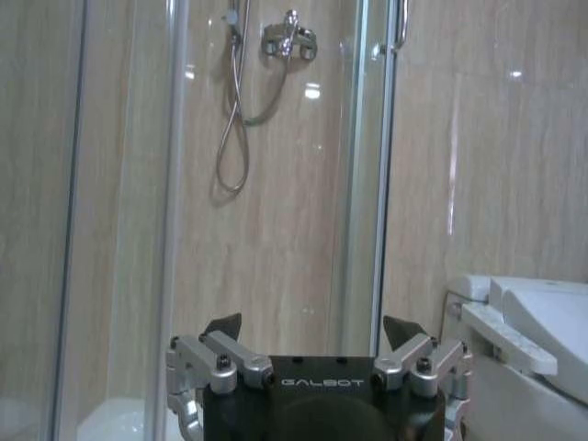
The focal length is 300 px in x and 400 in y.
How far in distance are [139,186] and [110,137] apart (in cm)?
14.8

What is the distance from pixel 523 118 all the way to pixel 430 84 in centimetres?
40.4

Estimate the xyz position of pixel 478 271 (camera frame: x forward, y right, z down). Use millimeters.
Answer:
(1185, 709, 140)

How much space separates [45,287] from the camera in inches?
29.22

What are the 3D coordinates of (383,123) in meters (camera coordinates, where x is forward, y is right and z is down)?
(0.727, 0.205, -0.183)

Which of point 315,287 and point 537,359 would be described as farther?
point 315,287

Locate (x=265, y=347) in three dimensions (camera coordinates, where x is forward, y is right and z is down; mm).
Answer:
(1088, -123, 336)

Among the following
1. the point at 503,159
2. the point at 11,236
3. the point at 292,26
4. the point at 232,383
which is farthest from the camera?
the point at 503,159

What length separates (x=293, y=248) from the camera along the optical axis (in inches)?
43.74

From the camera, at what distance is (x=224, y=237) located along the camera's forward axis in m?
1.088

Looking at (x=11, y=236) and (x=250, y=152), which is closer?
(x=11, y=236)

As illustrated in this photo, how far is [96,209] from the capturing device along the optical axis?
3.066 ft

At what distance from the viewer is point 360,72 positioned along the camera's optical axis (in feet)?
3.515

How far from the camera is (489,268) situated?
118.9 centimetres

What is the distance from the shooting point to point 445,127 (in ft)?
3.891

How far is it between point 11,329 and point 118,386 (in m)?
0.462

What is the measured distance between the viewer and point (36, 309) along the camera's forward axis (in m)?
0.716

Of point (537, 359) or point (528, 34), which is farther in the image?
point (528, 34)

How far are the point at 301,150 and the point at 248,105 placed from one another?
0.766 feet

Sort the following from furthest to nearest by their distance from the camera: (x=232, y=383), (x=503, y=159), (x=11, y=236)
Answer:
(x=503, y=159), (x=11, y=236), (x=232, y=383)

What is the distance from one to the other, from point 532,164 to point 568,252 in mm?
305

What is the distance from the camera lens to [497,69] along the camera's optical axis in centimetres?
120.9

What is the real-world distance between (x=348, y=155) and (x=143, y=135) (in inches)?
29.45
